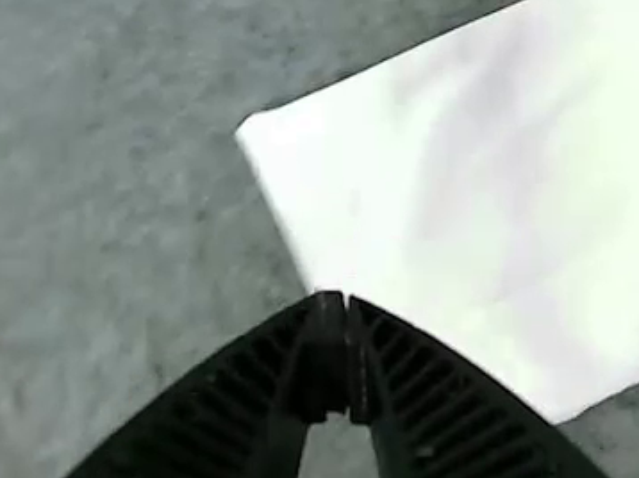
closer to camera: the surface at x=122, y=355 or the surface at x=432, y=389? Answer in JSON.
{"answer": "surface at x=432, y=389"}

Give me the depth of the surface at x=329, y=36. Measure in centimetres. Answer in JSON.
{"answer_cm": 31.5}

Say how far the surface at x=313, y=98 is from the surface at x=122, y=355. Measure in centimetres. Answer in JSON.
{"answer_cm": 11.7}

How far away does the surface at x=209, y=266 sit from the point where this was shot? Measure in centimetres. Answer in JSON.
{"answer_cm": 30.3}

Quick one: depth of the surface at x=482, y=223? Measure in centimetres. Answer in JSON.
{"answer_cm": 30.7}

